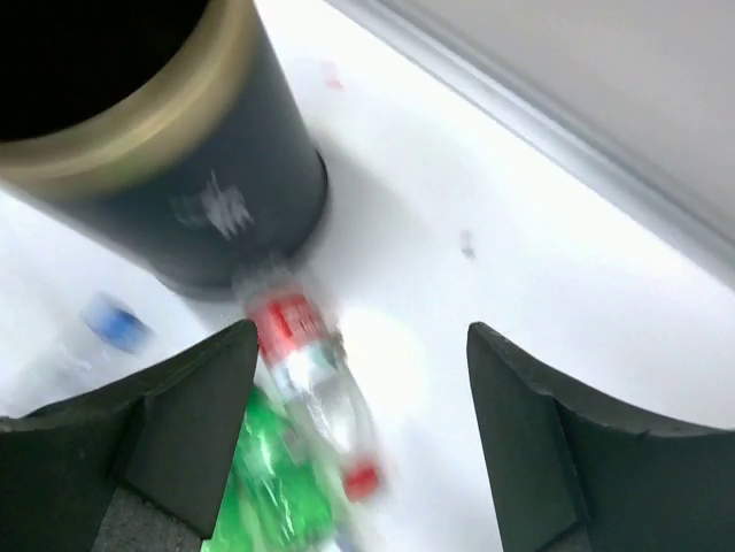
From the look of it, the spot at (547, 99) is 51.5 cm from the camera.
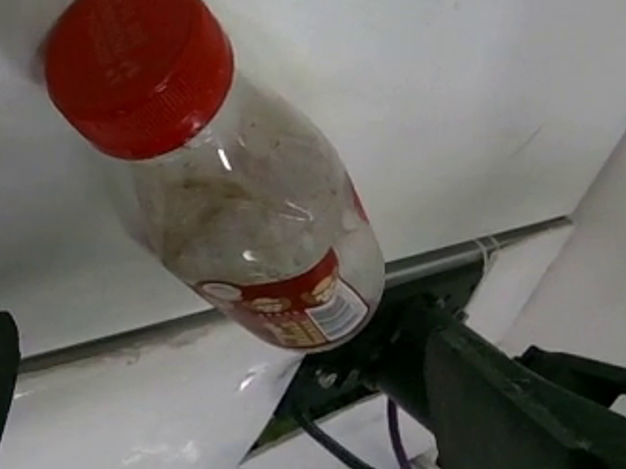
From the look of it, the spot at (500, 307) is 64.7 cm from the camera.
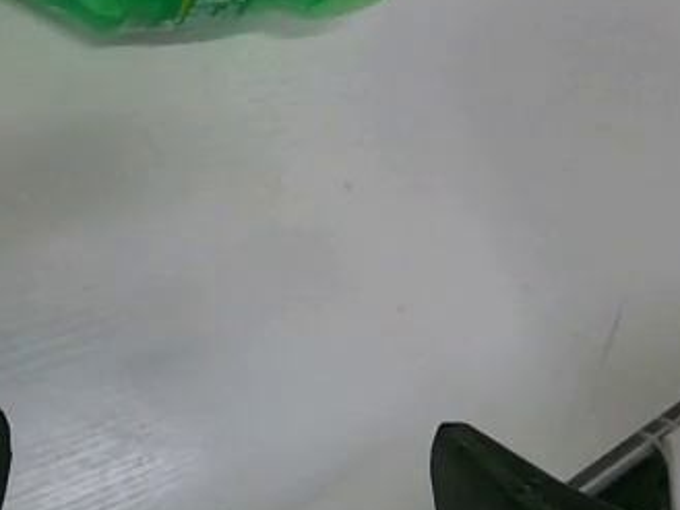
From the look of it, the spot at (230, 108) is 30.3 cm from the camera.
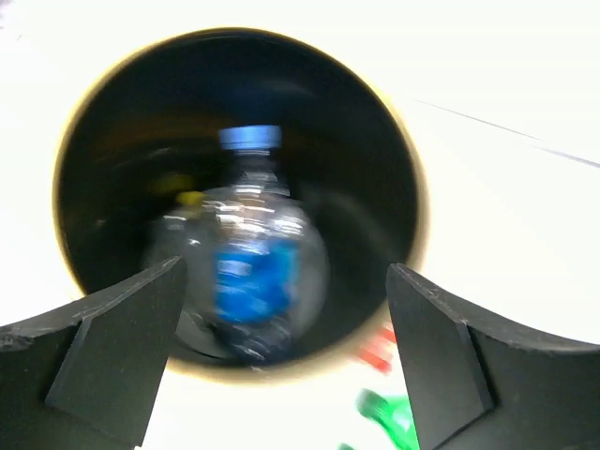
From the look of it, the spot at (260, 83) is 28.6 cm from the camera.
